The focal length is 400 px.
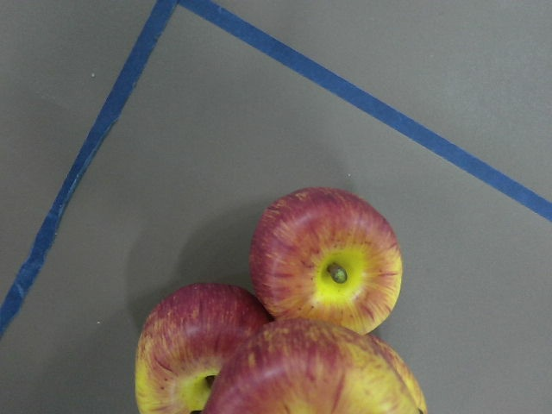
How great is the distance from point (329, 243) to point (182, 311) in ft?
0.230

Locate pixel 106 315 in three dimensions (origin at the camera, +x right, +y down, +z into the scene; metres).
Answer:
(-0.093, 0.058, 0.219)

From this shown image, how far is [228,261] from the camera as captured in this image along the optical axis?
223 mm

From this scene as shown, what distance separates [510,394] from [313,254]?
0.183m

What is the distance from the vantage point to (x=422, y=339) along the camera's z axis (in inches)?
9.41

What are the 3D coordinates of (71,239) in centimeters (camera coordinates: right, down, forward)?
(-10.9, 1.6, 21.3)

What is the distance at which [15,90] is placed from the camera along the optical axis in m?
0.203

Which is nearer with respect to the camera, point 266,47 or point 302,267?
point 302,267

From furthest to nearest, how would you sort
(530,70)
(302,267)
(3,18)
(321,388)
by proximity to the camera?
(530,70) > (3,18) > (302,267) > (321,388)

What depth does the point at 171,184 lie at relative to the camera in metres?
0.216

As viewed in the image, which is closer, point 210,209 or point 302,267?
point 302,267

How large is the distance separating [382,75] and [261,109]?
0.070 metres

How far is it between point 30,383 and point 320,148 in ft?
0.673

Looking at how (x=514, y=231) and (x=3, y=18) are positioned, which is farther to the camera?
(x=514, y=231)

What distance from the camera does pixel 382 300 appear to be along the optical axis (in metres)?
0.170

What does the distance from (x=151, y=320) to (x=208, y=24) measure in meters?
0.151

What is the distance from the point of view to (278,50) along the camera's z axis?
21.4 centimetres

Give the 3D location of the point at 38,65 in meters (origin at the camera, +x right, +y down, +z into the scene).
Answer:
(-0.121, -0.073, 0.203)

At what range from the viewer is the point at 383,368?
11.7 centimetres

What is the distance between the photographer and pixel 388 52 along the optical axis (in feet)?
0.720

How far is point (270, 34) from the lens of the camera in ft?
0.698

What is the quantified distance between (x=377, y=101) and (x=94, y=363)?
21.3 centimetres

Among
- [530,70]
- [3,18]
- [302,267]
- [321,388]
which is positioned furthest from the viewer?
[530,70]
